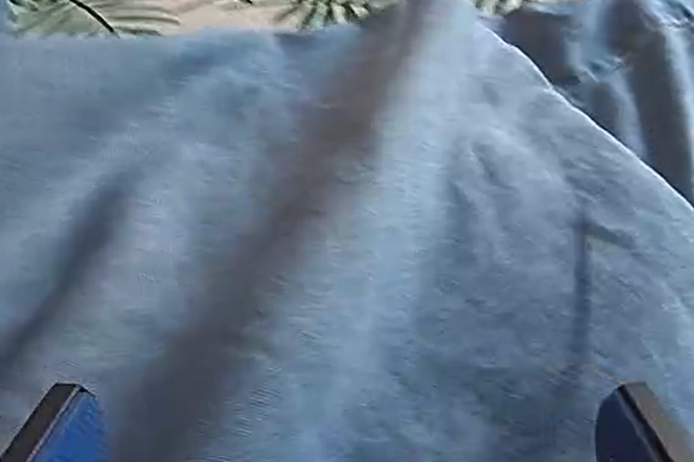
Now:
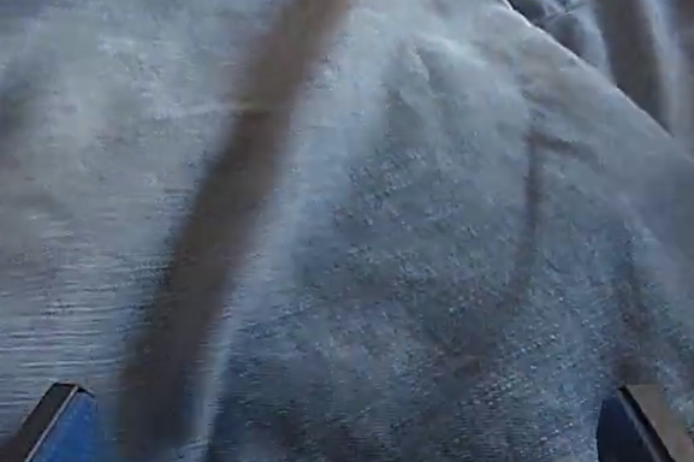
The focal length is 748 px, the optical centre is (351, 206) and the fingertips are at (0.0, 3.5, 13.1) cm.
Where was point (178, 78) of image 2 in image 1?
[255, 182]
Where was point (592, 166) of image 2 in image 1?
[632, 253]
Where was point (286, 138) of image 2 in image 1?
[361, 238]
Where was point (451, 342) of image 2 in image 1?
[516, 424]
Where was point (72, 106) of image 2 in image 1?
[160, 219]
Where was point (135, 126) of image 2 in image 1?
[219, 235]
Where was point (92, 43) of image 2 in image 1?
[174, 152]
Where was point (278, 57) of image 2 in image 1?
[346, 154]
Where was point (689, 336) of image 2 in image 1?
out of view
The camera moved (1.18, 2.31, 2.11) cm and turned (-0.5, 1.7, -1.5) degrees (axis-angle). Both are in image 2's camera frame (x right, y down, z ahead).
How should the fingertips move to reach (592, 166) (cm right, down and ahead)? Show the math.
In image 1: (632, 253)
Lens distortion: noticeable, but triangulation still works here
Corrected for the turn = (632, 253) rotated by (0.5, -1.7, 1.5) degrees = (606, 253)
Shift in y = 253 − 166 = 87 px
Pixels from centre = 253 − 206 = 47 px
Depth = (focal length × move down − pixels from centre × move ahead) ÷ shift = (748 × 2.31 − 47 × 2.11) ÷ 87 = (1727.88 − 99.17) ÷ 87 = 1628.71 ÷ 87 = 18.7 cm
Right of the camera ≈ 6.3 cm
Down from the camera ≈ -1.0 cm
From the fingertips = (right, down, depth) − fingertips = (6.3, -1.0, 18.7) − (0.0, 3.5, 13.1) = (6.3, -4.5, 5.6) cm
Between the fingers? no
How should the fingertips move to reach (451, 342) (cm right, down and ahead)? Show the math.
In image 1: (516, 424)
Lens distortion: too large to triangulate
Depth ≈ 14.3 cm
Right of the camera = (x − centre x) × depth ÷ focal length = (451 − 351) × 14.3 ÷ 748 = 1.9 cm
Down from the camera = (y − centre y) × depth ÷ focal length = (342 − 206) × 14.3 ÷ 748 = 2.6 cm
From the fingertips = (right, down, depth) − fingertips = (1.9, 2.6, 14.3) − (0.0, 3.5, 13.1) = (1.9, -0.9, 1.2) cm
Between the fingers? maybe
